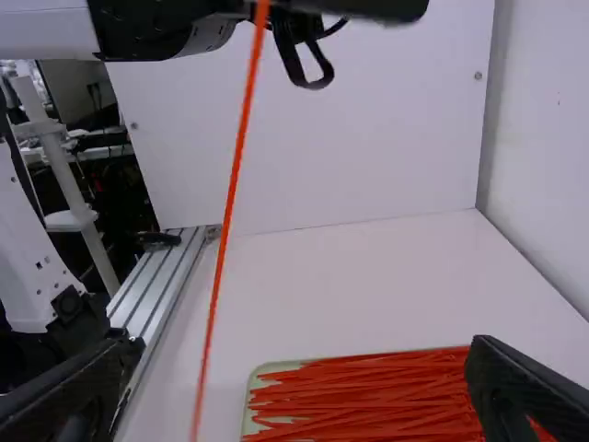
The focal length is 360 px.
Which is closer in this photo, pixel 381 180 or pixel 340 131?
pixel 340 131

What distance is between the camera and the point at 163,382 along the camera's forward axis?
1.733 ft

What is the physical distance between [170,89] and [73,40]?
1.879 ft

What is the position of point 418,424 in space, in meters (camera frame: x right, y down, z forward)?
(0.141, 0.229, 0.412)

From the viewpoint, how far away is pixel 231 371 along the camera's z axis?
530 mm

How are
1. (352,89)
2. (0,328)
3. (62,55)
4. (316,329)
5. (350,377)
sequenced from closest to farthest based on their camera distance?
(62,55), (0,328), (350,377), (316,329), (352,89)

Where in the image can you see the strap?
(231, 203)

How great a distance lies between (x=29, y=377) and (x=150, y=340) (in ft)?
0.604

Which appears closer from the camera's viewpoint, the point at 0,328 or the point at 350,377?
the point at 0,328

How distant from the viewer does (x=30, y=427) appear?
6.3 centimetres

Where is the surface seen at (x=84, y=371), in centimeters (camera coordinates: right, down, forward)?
(-4.6, 3.2, 7.7)

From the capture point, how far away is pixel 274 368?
52.1cm

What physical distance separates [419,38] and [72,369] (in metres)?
0.790

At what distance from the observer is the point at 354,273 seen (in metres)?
0.698

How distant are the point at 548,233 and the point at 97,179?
1791 millimetres

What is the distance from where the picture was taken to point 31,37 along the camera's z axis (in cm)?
21.7

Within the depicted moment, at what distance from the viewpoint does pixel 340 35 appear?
0.695m

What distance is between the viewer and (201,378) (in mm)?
525
